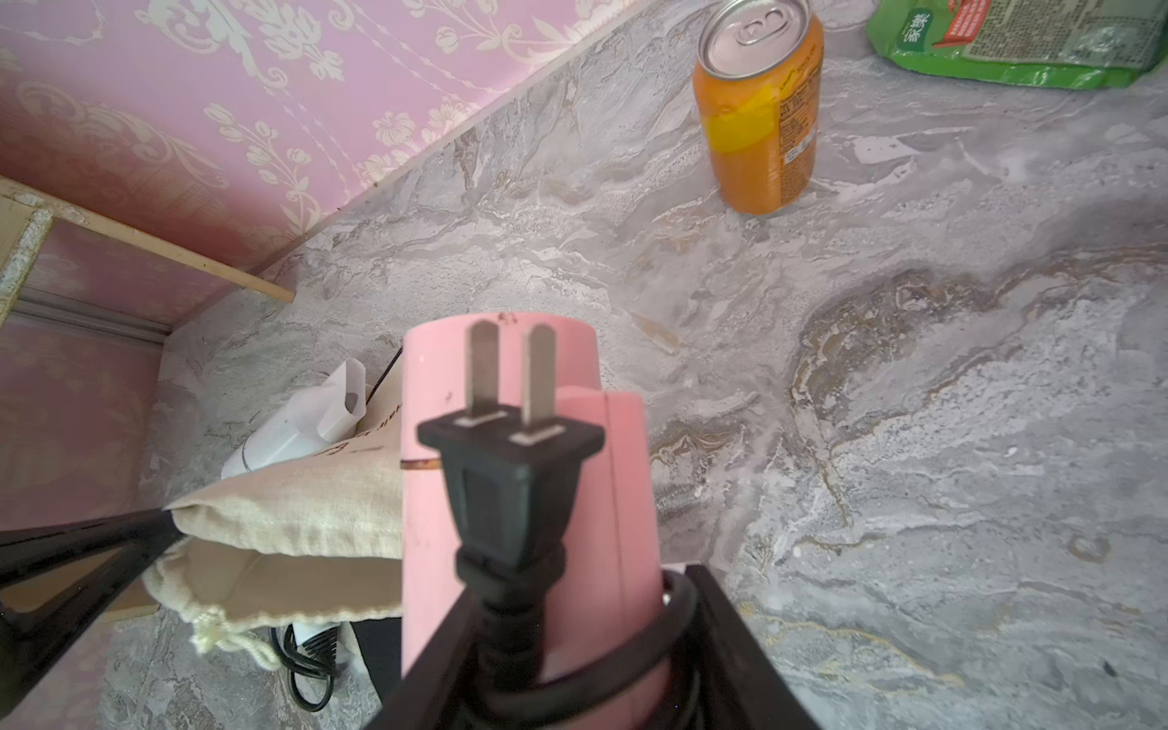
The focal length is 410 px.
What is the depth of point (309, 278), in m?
0.538
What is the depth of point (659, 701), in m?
0.070
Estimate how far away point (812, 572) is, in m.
0.237
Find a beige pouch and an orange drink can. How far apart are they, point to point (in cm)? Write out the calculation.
Beige pouch: at (289, 549), depth: about 21.6 cm
Orange drink can: at (760, 47), depth: about 20.3 cm
Gap in the image plane: about 34.1 cm
Depth gap = 21.6 - 20.3 = 1.3 cm
Total distance = sqrt(gap in the image plane^2 + depth gap^2) = sqrt(34.1^2 + 1.3^2) = 34.1 cm
